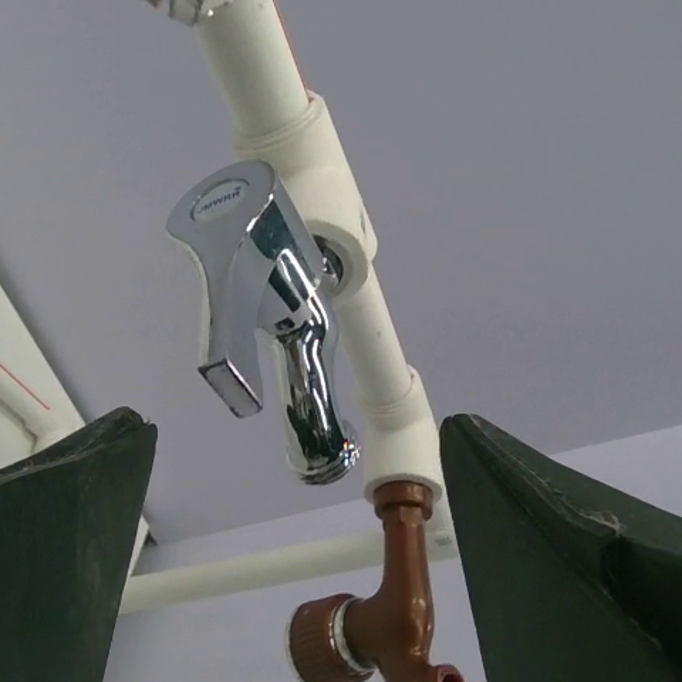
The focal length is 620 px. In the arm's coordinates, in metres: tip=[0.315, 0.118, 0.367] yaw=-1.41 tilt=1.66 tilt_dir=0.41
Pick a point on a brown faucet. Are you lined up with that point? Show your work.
Brown faucet: pixel (375, 625)
Where the gripper would land if lowered vertically: left of the image
Error right in the image ~ 0.143 m
Error up in the image ~ 0.026 m
Image right, in the arm's axes = (cos(yaw), sin(yaw)) = (cos(-1.41), sin(-1.41)) = (0.160, -0.987)
Image up, in the arm's axes = (-sin(yaw), cos(yaw)) = (0.987, 0.160)
Move = error right * image right + error up * image up = 0.143 * (0.160, -0.987) + 0.026 * (0.987, 0.160) = (0.049, -0.137) m
New position = tip + move = (0.315, 0.118) + (0.049, -0.137) = (0.364, -0.019) m
Length of the move = sqrt(0.049**2 + (-0.137)**2) = 0.145 m
Lined up (within 0.02 m)? 0.145 >= 0.02, so no
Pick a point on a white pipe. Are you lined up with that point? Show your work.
White pipe: pixel (334, 158)
Where the gripper would land if lowered vertically: left of the image
Error right in the image ~ -0.029 m (as if seen from straight overhead; perspective puts the point's pixel right of the landing spot)
Error up in the image ~ 0.085 m
Image right, in the arm's axes = (cos(yaw), sin(yaw)) = (cos(-1.41), sin(-1.41)) = (0.160, -0.987)
Image up, in the arm's axes = (-sin(yaw), cos(yaw)) = (0.987, 0.160)
Move = error right * image right + error up * image up = -0.029 * (0.160, -0.987) + 0.085 * (0.987, 0.160) = (0.079, 0.042) m
New position = tip + move = (0.315, 0.118) + (0.079, 0.042) = (0.394, 0.160) m
Length of the move = sqrt(0.079**2 + 0.042**2) = 0.089 m
Lined up (within 0.02 m)? 0.089 >= 0.02, so no
